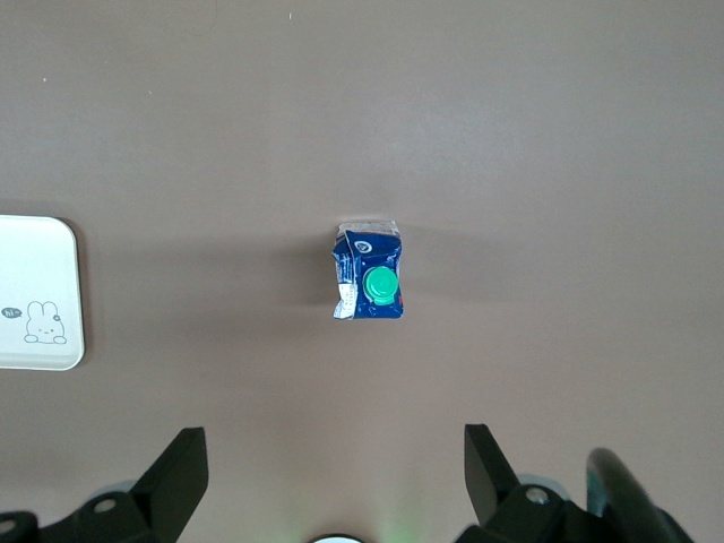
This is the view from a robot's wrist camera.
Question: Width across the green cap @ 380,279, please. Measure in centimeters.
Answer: 3.1 cm.

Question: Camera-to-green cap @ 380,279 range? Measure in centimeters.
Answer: 39.8 cm.

